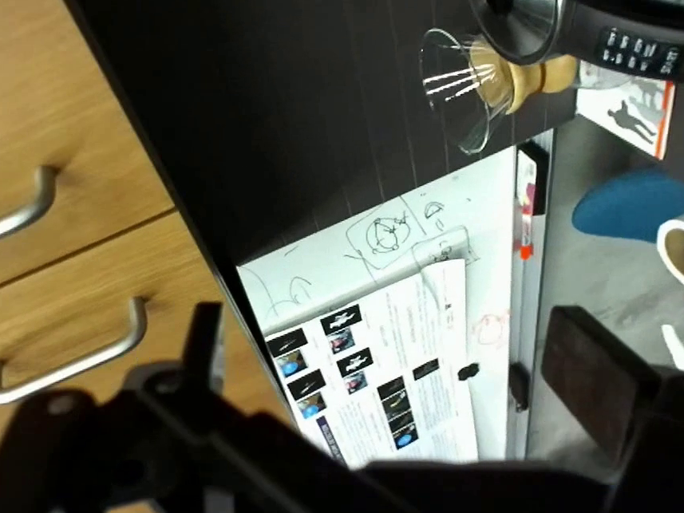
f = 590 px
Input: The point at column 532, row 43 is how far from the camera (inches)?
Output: 17 inches
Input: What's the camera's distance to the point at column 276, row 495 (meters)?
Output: 0.08 meters
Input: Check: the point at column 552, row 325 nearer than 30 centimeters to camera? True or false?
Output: true
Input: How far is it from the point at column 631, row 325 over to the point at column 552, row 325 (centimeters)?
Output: 175 centimeters
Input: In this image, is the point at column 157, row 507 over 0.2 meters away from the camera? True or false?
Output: false
